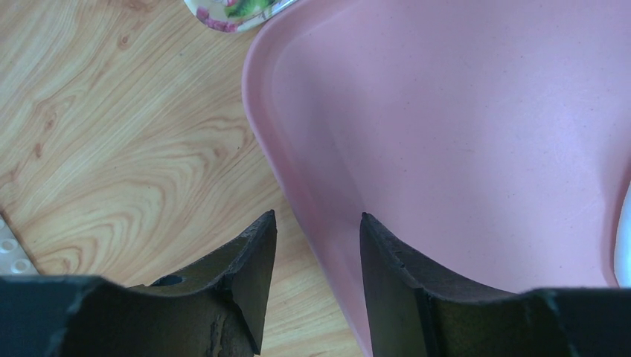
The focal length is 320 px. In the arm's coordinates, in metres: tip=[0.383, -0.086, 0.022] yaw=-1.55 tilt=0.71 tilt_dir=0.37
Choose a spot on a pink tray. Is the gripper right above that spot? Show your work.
Pink tray: at (439, 109)
Going straight down, the gripper lands at: (322, 214)
Error right in the picture ≈ 0.049 m
Error up in the picture ≈ 0.051 m
Picture right, in the arm's axes = (cos(yaw), sin(yaw)) = (cos(-1.55), sin(-1.55)) = (0.021, -1.000)
Picture up, in the arm's axes = (-sin(yaw), cos(yaw)) = (1.000, 0.021)
Move = error right × picture right + error up × picture up = 0.049 × (0.021, -1.000) + 0.051 × (1.000, 0.021) = (0.052, -0.048) m
Goal = tip + move = (0.383, -0.086) + (0.052, -0.048) = (0.435, -0.134) m
Distance to move = √(0.052² + (-0.048)²) = 0.071 m
Lined up (within 0.02 m)? 0.071 ≥ 0.02, so no
